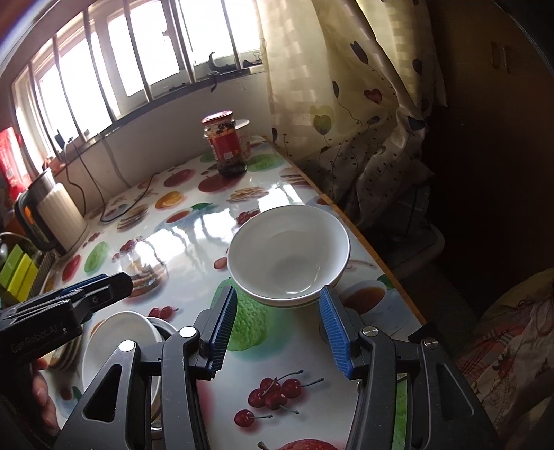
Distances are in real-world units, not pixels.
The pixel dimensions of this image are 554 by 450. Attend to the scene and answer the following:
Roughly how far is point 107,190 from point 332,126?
738 mm

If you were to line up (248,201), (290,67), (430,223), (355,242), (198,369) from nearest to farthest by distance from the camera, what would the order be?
1. (198,369)
2. (355,242)
3. (248,201)
4. (290,67)
5. (430,223)

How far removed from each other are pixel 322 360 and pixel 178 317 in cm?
16.8

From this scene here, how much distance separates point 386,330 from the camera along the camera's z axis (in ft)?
0.55

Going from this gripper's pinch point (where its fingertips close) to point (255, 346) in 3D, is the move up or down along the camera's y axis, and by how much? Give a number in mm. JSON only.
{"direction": "down", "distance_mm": 71}

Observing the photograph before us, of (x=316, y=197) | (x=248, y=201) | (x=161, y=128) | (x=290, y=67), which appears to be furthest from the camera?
(x=161, y=128)

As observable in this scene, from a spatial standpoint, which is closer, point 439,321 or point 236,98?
point 236,98

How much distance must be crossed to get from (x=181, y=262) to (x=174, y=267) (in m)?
0.01

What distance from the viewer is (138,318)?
0.15 metres

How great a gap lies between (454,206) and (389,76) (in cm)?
58.4

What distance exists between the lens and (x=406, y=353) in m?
0.06

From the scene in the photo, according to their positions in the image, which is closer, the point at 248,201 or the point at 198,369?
the point at 198,369

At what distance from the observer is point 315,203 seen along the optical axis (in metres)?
0.31

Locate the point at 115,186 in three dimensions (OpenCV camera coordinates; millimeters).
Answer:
(-555, -166, 562)

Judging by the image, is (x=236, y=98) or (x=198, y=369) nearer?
(x=198, y=369)

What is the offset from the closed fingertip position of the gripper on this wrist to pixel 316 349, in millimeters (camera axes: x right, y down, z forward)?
(35, 68, 43)

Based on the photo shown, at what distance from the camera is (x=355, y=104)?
1.438ft

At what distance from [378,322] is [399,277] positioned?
1.689 feet

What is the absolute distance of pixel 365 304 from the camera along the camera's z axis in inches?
7.60

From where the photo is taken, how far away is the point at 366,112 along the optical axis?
0.44 m

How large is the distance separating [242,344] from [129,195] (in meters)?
0.58

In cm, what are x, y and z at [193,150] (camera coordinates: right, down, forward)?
(-26.1, -26.4, 59.2)

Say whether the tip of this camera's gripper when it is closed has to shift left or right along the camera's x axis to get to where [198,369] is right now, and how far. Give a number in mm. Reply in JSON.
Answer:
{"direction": "left", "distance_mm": 29}

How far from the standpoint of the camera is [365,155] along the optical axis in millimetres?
471

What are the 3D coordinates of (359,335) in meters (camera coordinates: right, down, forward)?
(0.033, 0.040, 0.073)

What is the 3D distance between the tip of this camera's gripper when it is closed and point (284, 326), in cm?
8.5

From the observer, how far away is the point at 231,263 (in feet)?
0.62
